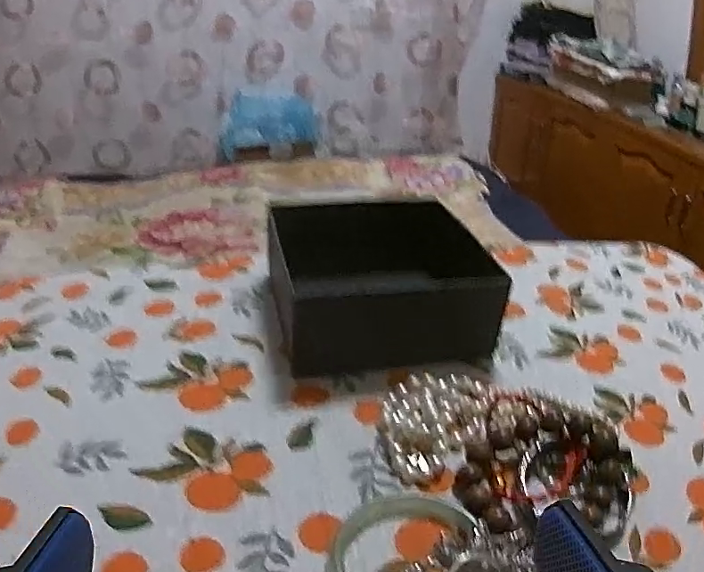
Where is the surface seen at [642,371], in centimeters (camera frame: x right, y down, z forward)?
(19.8, 5.2, 33.2)

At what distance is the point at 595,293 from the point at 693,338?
9.1cm

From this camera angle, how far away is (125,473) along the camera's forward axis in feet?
0.78

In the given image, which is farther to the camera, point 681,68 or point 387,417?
point 681,68

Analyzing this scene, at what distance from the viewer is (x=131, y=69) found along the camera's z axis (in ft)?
6.13

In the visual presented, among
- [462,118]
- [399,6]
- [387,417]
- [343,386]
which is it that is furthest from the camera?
[462,118]

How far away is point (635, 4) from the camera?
1.85 meters

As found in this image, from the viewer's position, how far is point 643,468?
25.8 centimetres

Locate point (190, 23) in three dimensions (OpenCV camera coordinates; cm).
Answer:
(-59.1, -101.9, 186.2)

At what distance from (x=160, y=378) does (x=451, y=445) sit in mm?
167

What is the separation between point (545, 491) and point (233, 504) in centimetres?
14.6

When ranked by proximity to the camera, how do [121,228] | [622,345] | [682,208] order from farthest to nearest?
[682,208]
[121,228]
[622,345]

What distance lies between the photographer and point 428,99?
2.20 m

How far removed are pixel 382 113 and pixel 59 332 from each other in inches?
79.98

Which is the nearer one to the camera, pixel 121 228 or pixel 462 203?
pixel 121 228

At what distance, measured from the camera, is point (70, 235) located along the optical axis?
113.8cm

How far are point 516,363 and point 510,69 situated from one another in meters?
2.23

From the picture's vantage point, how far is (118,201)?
1310mm

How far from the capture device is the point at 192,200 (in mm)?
1323

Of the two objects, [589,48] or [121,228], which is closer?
[121,228]

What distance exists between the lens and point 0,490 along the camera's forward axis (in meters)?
0.22

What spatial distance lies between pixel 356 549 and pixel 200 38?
2081 millimetres

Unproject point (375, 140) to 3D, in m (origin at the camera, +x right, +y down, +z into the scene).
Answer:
(0.103, -0.609, 2.237)
